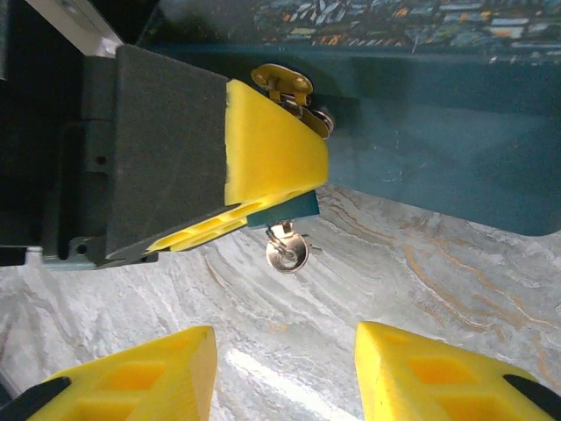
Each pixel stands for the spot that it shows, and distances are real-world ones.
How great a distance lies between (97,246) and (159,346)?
0.04 metres

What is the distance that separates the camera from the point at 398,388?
6.2 centimetres

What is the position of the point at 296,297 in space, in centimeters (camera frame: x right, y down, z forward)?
(0.9, 5.2, 20.7)

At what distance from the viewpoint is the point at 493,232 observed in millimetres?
166

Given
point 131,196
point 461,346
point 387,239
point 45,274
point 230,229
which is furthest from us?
point 45,274

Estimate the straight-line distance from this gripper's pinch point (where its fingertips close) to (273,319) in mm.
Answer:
122

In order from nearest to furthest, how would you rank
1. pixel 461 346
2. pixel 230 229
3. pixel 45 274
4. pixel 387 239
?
1. pixel 230 229
2. pixel 461 346
3. pixel 387 239
4. pixel 45 274

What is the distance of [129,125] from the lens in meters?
0.09

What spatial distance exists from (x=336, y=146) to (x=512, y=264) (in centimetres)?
10.4

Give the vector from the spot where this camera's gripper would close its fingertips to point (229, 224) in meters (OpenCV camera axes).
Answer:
(-0.019, -0.031, 0.023)

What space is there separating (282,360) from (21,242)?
0.15 meters

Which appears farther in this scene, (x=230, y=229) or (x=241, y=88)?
(x=230, y=229)

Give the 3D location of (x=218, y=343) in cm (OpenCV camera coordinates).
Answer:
(-4.2, 8.8, 22.7)

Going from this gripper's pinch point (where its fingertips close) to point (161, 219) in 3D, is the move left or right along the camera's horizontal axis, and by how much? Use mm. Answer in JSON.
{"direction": "left", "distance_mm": 32}

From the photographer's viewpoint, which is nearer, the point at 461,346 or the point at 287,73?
the point at 287,73

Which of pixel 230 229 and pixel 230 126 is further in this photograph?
pixel 230 229

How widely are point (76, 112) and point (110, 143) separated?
0.049 ft

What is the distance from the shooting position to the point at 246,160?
0.299ft

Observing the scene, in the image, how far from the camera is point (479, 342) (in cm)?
16.0

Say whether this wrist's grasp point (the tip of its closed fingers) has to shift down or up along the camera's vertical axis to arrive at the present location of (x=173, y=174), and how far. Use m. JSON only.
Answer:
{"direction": "up", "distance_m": 0.045}

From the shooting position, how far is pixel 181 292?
24.9cm

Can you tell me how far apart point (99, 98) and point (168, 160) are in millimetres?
32

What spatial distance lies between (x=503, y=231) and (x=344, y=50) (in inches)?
4.98

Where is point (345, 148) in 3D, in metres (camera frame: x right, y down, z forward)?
(0.024, -0.024, 0.130)

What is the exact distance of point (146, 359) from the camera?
0.236 ft

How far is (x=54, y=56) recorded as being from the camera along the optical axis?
0.09 meters

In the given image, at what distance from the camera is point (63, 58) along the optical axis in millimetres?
96
